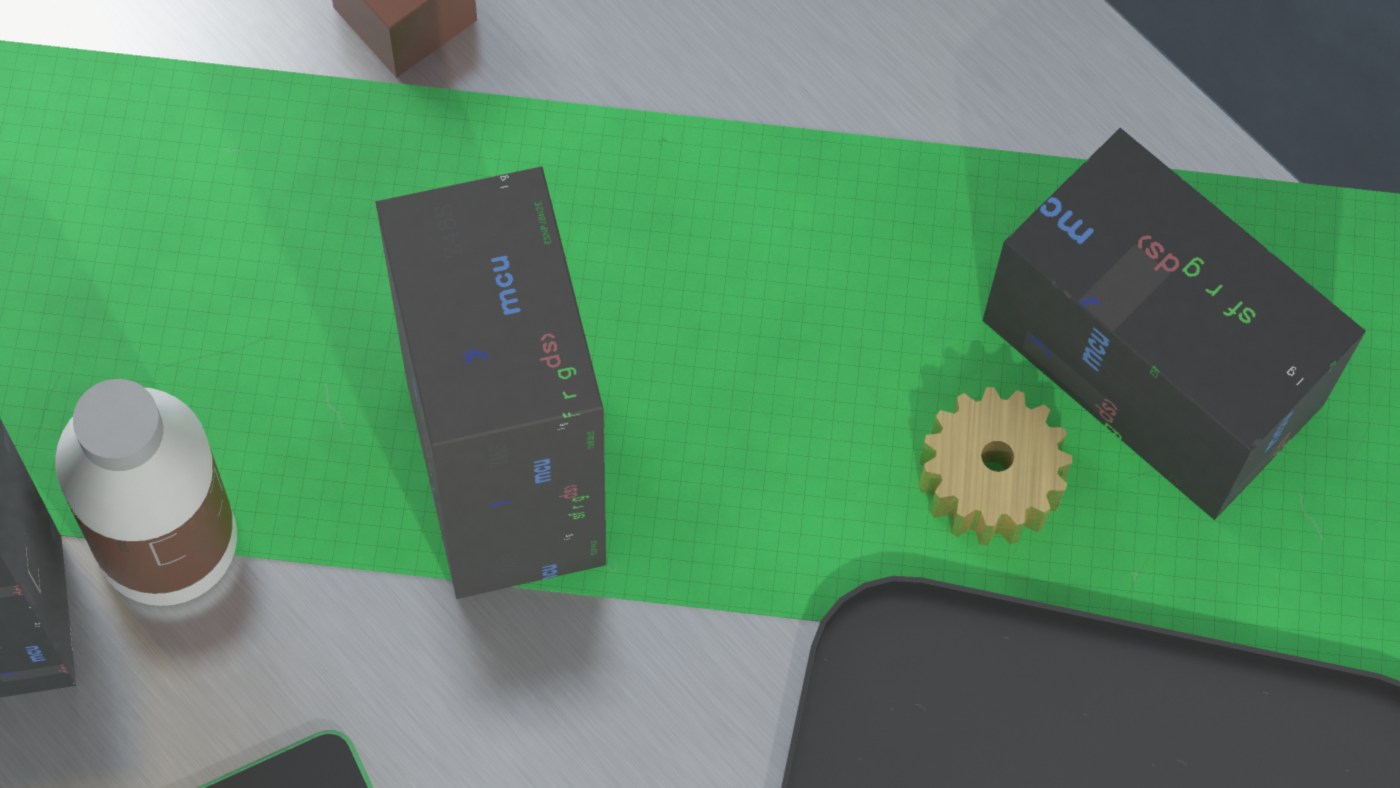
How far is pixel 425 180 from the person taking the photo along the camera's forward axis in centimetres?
126.3

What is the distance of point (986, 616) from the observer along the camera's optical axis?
1196 millimetres

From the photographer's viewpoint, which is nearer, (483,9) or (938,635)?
(938,635)

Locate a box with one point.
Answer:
(498, 379)

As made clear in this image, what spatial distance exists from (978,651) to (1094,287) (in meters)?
0.148

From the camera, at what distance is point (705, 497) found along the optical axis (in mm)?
1215

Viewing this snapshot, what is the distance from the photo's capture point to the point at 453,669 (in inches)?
46.74

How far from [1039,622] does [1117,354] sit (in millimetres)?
110

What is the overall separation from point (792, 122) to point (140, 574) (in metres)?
0.330

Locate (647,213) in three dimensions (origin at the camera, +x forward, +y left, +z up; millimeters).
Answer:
(1260, 21, 74)

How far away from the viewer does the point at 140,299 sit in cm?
124.1

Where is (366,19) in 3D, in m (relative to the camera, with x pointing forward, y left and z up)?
(1.261, 0.136, 0.153)

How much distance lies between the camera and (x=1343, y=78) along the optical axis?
1.647 metres

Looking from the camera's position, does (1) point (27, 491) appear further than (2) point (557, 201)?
No

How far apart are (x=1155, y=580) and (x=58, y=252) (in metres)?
0.459

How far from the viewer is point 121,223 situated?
4.111ft

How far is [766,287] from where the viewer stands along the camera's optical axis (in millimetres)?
1249

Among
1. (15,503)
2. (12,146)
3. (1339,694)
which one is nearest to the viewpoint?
(15,503)
